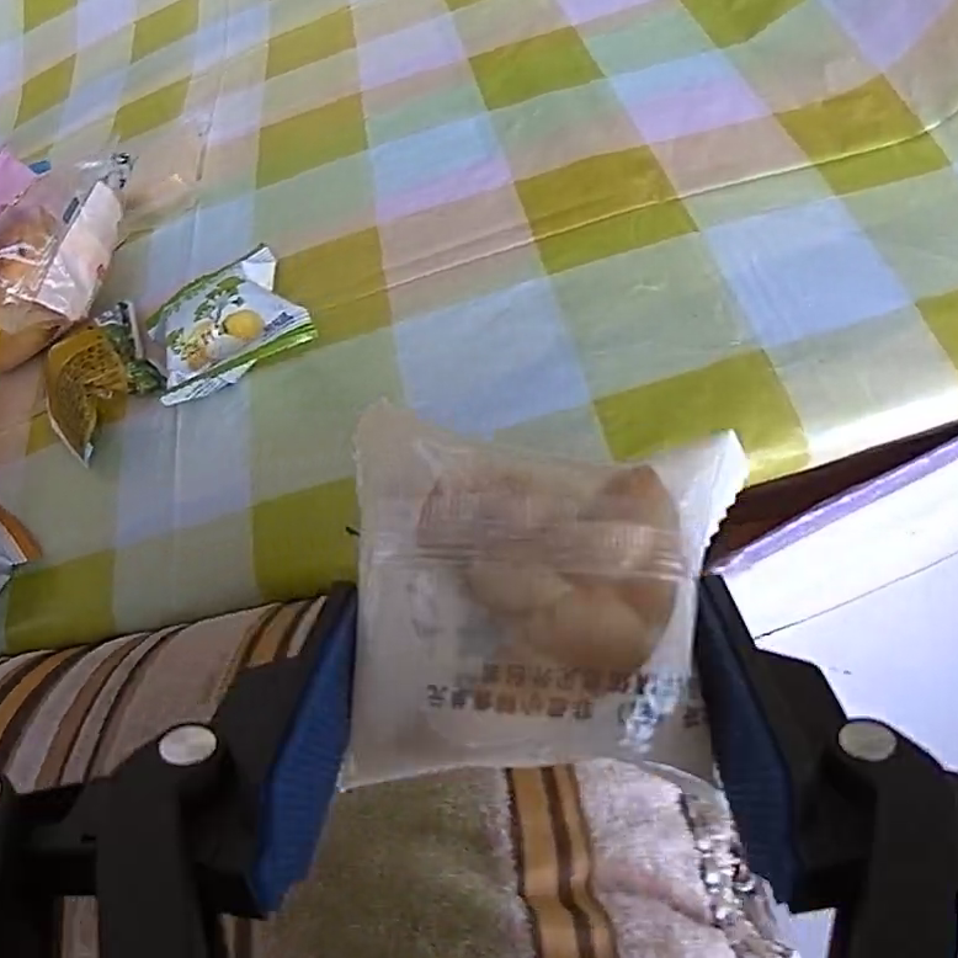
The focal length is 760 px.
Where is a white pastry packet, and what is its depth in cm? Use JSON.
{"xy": [530, 592], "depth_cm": 11.1}
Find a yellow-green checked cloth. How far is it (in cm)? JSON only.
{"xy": [605, 59], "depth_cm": 33.2}
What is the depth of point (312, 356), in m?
0.263
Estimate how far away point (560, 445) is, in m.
0.224
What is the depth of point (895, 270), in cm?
23.7
